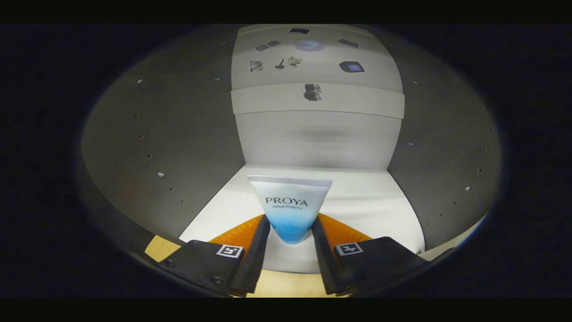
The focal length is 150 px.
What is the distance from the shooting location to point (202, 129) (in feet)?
0.727

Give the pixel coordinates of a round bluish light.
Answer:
(309,45)

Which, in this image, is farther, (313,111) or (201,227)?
(313,111)

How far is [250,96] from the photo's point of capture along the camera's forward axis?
281 millimetres

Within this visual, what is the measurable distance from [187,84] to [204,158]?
15.9cm

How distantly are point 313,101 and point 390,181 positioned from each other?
25.1cm

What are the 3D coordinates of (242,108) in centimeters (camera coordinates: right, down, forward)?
(-10.8, -15.3, 30.1)

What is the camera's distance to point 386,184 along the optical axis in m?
0.252

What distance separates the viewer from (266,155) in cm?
36.1

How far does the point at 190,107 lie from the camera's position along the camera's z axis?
18.1 cm

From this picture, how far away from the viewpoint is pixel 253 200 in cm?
24.2

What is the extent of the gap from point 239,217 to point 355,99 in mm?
325

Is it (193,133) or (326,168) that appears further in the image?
(326,168)

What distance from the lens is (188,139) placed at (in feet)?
0.640

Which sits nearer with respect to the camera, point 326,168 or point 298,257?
point 298,257

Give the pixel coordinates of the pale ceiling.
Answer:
(322, 67)

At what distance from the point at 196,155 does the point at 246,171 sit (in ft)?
0.453

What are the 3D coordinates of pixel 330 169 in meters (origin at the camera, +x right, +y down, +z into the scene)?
(0.091, 0.007, 0.320)

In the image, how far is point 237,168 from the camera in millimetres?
345
